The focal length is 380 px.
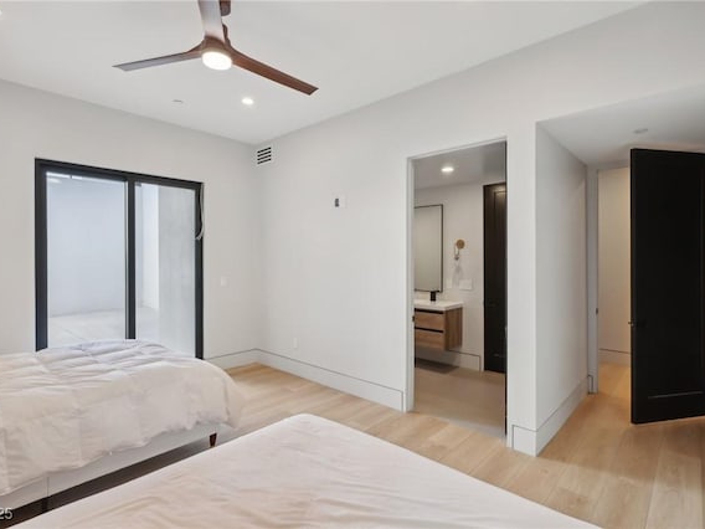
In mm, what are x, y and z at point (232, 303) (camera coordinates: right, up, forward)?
(-1576, -513, 4879)

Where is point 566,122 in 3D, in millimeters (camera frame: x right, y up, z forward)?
(1536, 1022, 2755)

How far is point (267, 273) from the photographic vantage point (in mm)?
5042

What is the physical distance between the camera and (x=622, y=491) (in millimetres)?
2360

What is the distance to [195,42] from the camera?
2.68 metres

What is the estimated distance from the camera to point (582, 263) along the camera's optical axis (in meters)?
3.94

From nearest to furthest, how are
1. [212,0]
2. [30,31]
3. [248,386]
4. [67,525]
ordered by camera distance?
1. [67,525]
2. [212,0]
3. [30,31]
4. [248,386]

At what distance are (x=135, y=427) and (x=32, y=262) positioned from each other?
87.6 inches

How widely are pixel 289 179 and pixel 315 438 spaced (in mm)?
3638

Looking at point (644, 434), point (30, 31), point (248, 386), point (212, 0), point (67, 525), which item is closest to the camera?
point (67, 525)

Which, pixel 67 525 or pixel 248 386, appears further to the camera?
pixel 248 386

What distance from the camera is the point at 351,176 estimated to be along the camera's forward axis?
3.98 m

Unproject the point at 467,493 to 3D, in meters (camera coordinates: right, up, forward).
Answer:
(0.37, -0.73, 1.21)

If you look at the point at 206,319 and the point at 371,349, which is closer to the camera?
the point at 371,349

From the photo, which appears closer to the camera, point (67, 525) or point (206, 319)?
point (67, 525)

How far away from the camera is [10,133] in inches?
127

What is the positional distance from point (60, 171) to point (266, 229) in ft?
7.48

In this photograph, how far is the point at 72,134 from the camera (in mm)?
3569

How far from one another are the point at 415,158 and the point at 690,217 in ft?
7.87

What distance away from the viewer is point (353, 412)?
11.5ft

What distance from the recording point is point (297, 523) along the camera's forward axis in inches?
42.3

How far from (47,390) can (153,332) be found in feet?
7.65

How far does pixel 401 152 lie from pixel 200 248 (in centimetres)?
271
